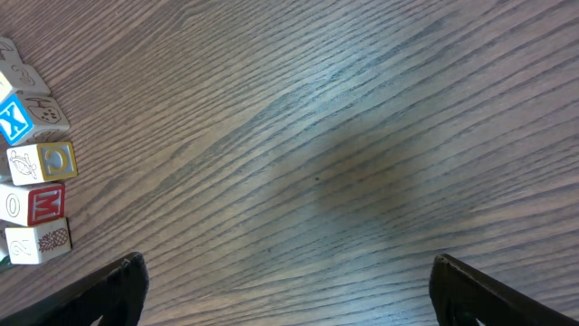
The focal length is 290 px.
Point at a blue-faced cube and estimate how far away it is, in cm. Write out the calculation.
Location: (33, 119)
Edge pixels: (34, 96), (34, 142)
Size in pixels = 142 − 96 = 46 px
Real size ≈ 3.7 cm
Distance from the camera = focal length × real size ÷ size in pixels = 290 × 3.7 ÷ 46 = 23.3 cm
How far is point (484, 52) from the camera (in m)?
0.176
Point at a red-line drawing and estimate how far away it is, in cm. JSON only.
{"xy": [55, 238], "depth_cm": 24.7}
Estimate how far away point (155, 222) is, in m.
0.240
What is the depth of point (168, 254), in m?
0.241
